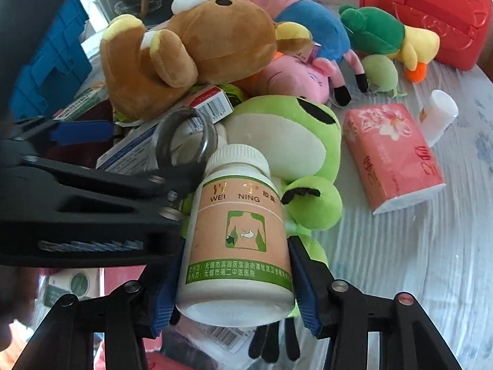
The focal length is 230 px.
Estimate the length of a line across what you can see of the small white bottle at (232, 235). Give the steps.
True span ~ 4.5 cm
Edges: (186, 235), (286, 235)
Span in pixels = 286 - 186 = 100 px
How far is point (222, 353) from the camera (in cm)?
15.9
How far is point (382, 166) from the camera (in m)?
0.20
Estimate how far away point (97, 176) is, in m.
0.08
